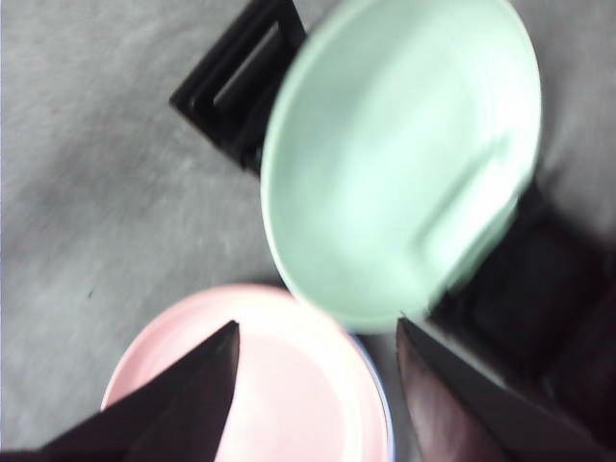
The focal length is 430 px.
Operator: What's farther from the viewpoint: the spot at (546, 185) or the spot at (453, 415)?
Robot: The spot at (546, 185)
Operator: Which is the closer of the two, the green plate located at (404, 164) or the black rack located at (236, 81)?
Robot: The green plate
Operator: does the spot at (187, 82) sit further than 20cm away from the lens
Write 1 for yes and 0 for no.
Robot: 1
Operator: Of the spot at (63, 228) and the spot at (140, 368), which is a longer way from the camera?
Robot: The spot at (63, 228)
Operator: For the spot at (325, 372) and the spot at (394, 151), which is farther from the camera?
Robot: The spot at (325, 372)
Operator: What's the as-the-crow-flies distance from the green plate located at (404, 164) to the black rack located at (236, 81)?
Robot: 13.7cm
